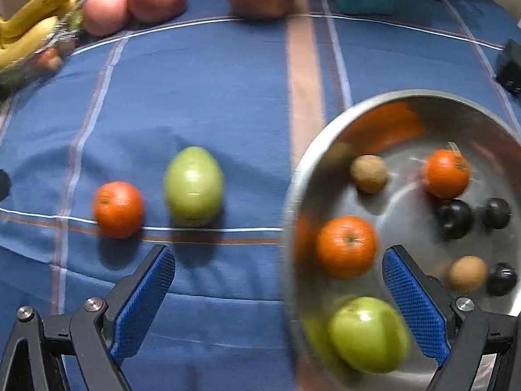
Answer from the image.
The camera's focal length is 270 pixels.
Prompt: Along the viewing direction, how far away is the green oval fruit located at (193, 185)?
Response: 153mm

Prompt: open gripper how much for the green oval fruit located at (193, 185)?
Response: 38mm

